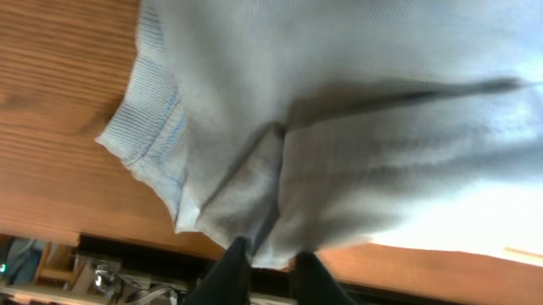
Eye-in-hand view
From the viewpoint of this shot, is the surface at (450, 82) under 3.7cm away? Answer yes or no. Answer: no
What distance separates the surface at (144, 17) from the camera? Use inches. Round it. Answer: 3in
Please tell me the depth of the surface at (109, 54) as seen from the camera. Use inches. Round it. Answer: 4in
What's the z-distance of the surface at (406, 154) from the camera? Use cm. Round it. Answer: 9cm
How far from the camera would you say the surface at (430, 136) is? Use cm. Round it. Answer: 9cm
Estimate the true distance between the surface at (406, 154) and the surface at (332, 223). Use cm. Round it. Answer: 4cm
